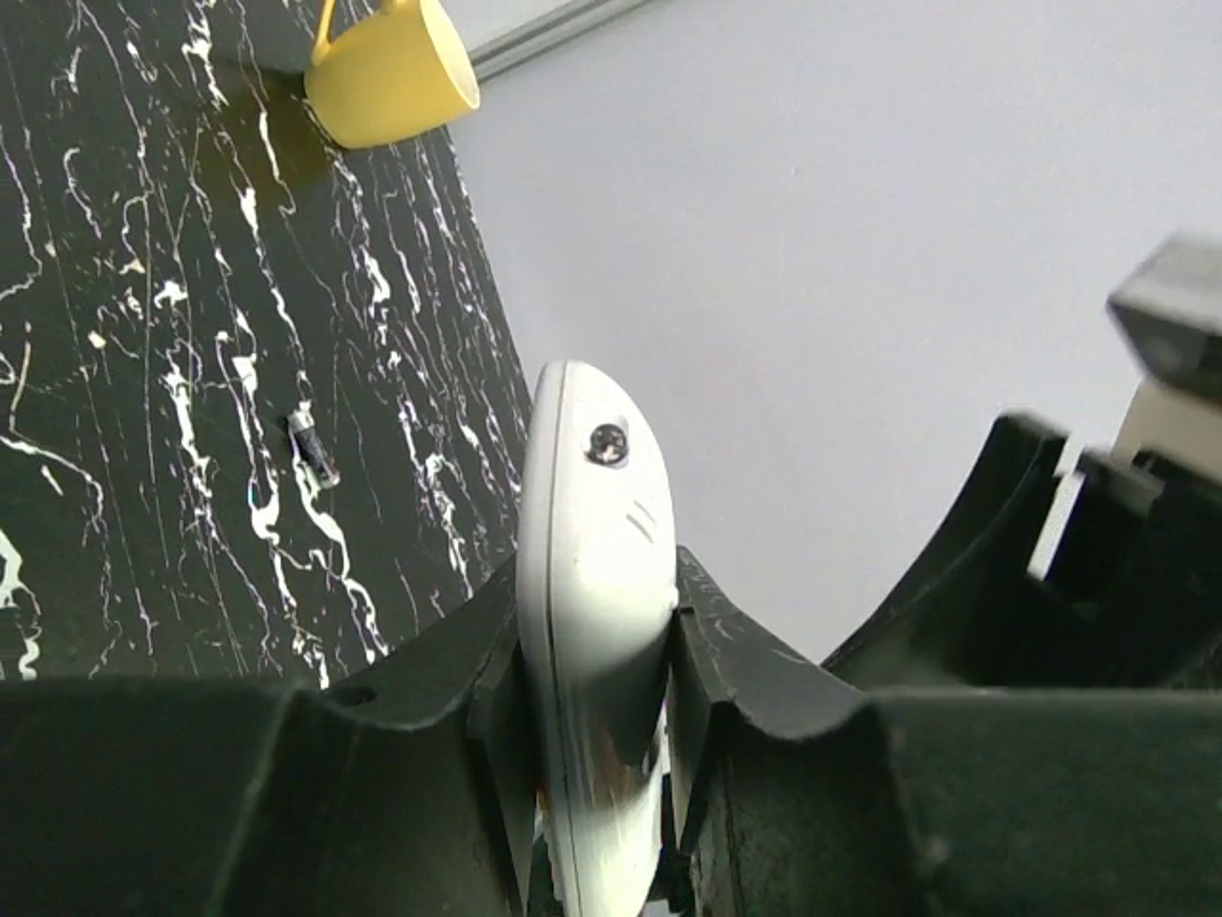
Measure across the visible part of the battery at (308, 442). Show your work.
Actual span ≈ 4.3 cm
Edges: (294, 414), (332, 486)
Span in the image = sqrt((332 - 294)^2 + (486 - 414)^2) = 81 px
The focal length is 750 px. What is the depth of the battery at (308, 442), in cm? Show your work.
Distance from the camera = focal length * actual span / span in the image = 750 * 4.3 / 81 = 39.8 cm
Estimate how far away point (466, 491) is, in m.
0.561
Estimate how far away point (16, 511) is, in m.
0.237
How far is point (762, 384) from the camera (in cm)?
78.7
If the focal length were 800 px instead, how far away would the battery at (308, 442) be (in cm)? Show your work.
Distance from the camera = focal length * actual span / span in the image = 800 * 4.3 / 81 = 42.5 cm
